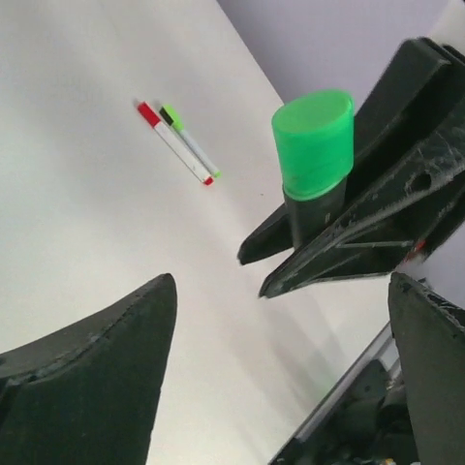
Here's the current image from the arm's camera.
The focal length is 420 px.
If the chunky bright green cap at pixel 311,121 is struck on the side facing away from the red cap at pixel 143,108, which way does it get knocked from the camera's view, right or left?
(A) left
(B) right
(A) left

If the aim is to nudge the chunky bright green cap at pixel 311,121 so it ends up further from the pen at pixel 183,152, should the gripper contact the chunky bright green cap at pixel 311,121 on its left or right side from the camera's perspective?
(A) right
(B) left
(B) left

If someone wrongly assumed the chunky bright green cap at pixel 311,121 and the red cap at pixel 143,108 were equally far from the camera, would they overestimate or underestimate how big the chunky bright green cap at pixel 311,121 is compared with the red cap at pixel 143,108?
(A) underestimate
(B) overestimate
(B) overestimate

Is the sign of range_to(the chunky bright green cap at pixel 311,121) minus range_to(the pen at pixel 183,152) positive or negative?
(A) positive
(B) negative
(B) negative

